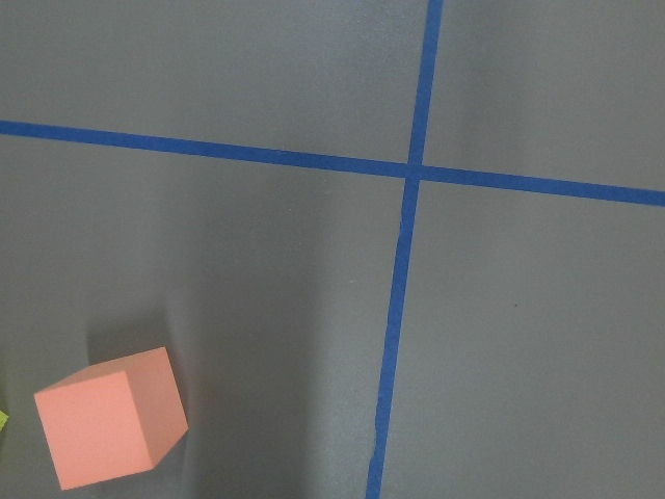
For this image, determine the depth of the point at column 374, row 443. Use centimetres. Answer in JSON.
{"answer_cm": 34.2}
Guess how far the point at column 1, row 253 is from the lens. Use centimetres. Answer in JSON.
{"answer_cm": 35.3}
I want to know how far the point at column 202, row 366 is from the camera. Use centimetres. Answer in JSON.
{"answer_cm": 34.7}
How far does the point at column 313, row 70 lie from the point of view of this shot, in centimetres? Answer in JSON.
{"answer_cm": 33.6}
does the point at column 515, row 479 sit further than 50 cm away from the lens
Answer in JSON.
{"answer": false}
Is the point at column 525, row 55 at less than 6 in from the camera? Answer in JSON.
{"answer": false}
